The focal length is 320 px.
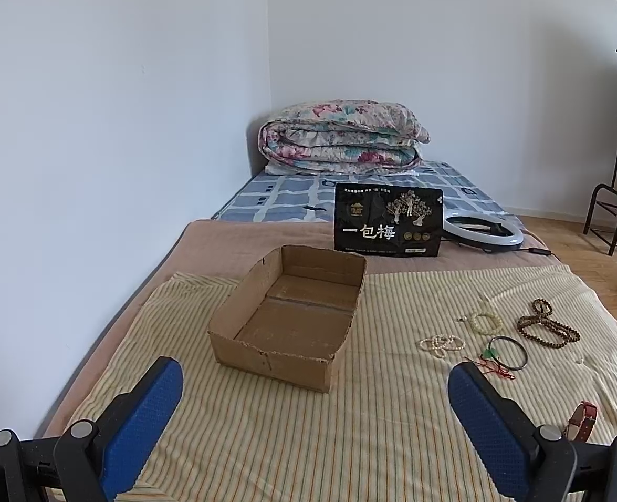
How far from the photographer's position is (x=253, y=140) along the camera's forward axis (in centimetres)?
143.2

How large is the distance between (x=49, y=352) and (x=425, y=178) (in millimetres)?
1450

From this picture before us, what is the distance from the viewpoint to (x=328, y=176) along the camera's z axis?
1366mm

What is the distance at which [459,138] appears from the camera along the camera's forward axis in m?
1.713

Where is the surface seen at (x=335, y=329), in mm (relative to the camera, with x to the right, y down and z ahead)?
(40, 116, 473)

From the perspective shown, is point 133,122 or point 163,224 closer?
point 133,122

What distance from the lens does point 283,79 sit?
166.2 centimetres

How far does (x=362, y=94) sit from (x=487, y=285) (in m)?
1.456

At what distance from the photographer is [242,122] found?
1.262 m

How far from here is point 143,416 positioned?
0.257 ft

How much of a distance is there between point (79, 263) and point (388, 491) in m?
0.533

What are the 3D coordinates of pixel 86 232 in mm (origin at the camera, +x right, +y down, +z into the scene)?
(-366, -37, 443)

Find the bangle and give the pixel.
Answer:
[511,350]

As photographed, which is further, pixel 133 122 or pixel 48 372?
pixel 133 122

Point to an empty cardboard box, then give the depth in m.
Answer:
(289, 315), 0.507 m

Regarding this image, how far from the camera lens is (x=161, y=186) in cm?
68.8

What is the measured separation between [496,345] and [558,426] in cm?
17.1

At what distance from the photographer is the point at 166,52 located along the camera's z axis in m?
0.613
